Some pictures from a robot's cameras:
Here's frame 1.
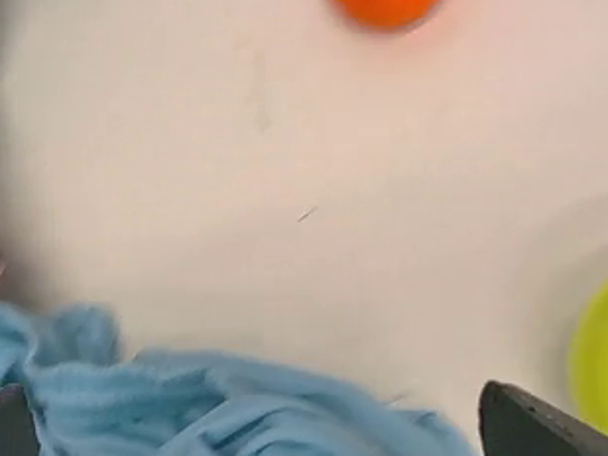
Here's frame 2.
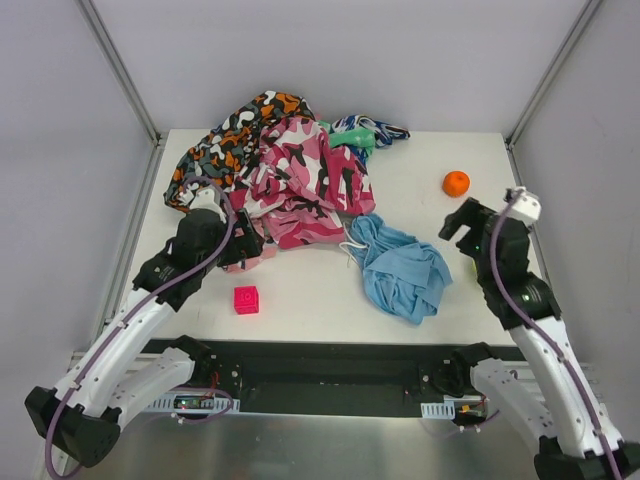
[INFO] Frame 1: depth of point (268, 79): 47.1 centimetres
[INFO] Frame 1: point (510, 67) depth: 43.0 centimetres
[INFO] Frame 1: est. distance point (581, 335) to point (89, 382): 22.1 centimetres
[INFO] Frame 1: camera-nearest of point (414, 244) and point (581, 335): point (581, 335)
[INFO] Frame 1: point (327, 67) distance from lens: 46.3 centimetres
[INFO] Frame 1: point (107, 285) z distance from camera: 44.3 centimetres
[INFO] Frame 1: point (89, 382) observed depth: 35.6 centimetres
